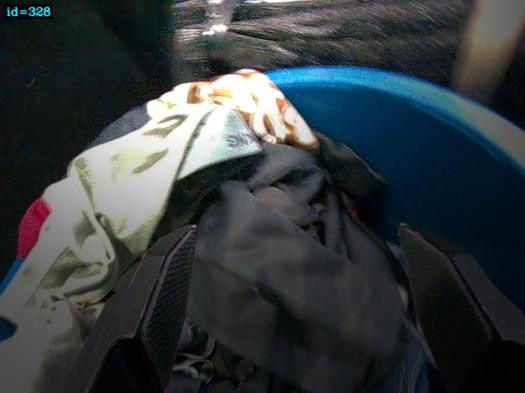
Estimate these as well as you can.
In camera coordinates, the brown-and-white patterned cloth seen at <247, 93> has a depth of 21.8 centimetres.
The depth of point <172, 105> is 22.4 centimetres.
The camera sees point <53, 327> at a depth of 15.6 centimetres.
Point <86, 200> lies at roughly 17.9 centimetres from the camera.
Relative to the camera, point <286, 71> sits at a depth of 24.5 centimetres.
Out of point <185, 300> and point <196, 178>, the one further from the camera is point <196, 178>.
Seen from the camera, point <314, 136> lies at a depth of 23.8 centimetres.
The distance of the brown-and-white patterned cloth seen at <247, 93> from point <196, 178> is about 7.1 centimetres.
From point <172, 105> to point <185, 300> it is 16.0 centimetres.
